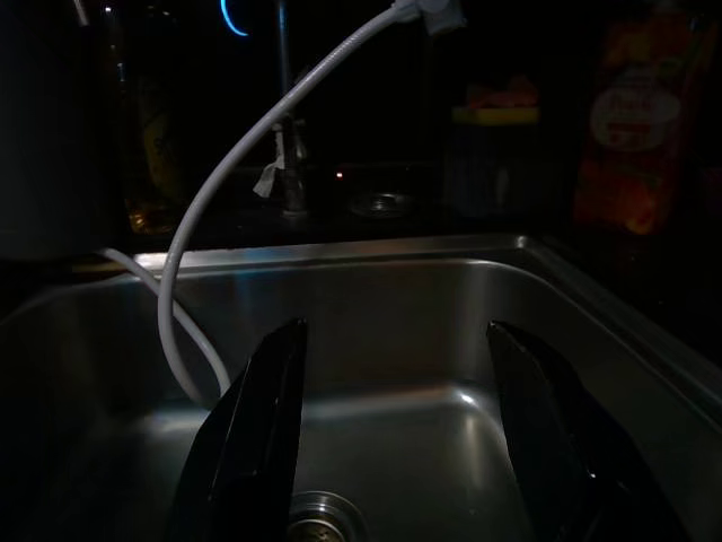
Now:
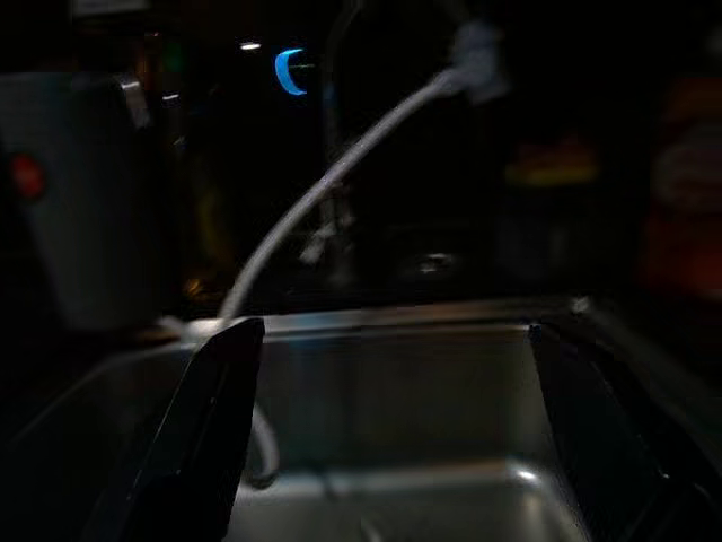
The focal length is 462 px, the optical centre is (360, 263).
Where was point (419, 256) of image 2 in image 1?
[369, 195]
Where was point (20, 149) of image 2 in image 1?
out of view
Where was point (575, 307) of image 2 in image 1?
[516, 244]
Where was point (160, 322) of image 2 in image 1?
[102, 254]
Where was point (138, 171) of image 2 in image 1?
[74, 88]
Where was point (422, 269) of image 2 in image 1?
[372, 206]
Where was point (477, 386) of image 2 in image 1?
[424, 318]
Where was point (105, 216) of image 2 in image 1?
[39, 135]
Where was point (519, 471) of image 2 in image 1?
[459, 395]
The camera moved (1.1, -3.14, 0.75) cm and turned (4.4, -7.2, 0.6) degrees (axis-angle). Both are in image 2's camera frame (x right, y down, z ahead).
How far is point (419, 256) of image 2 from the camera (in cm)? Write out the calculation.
Same point in image 1: (369, 195)
Lens distortion: small
Corrected for the turn = (369, 195) rotated by (-4.4, 7.2, -0.6) degrees = (427, 230)
Parallax in y = 230 − 256 = -26 px
Pixels from centre = 230 − 263 = -33 px
Depth = (focal length × move down − pixels from centre × move ahead) / parallax = (462 × (-3.14) − (-33) × 0.75) / (-26) = (-1450.68 − (-24.75)) / (-26) = -1425.93 / (-26) = 54.8 cm
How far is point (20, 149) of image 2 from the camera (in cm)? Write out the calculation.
Same point in image 1: out of view, so can't triangulate
Estimated depth ≈ 38.8 cm
